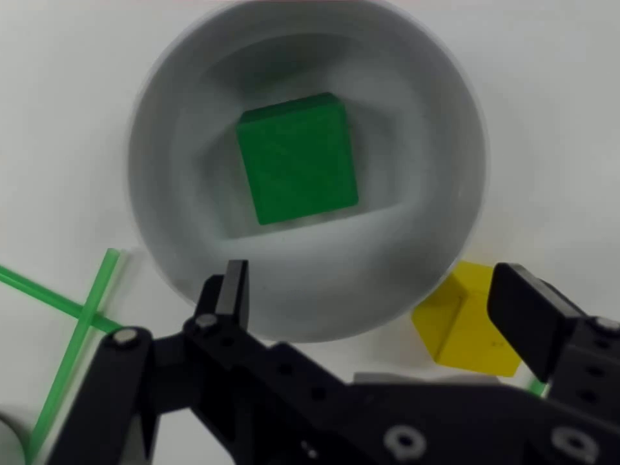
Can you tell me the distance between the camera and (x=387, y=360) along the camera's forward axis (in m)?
0.324

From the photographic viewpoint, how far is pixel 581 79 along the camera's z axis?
0.265m

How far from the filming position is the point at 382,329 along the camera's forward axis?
1.034 ft

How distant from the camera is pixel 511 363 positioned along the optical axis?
0.879ft

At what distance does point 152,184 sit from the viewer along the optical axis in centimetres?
20.3

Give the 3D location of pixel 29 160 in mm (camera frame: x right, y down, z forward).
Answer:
(-168, -43, 254)

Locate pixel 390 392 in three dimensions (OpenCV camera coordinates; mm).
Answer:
(16, 31, 87)

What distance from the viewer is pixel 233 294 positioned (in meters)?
0.132

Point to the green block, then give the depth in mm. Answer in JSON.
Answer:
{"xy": [298, 161], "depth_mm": 210}

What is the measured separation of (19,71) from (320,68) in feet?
0.551

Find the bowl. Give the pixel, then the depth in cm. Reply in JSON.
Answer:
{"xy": [454, 155], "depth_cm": 22.1}

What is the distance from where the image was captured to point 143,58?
241 millimetres

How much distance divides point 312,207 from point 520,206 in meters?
0.150

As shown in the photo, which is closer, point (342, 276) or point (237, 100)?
point (237, 100)

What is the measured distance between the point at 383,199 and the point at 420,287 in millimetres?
63

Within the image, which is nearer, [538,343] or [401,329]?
[538,343]

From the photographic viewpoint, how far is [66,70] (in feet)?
0.784

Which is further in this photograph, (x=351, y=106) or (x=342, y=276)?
(x=342, y=276)

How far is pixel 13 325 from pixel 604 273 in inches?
15.85
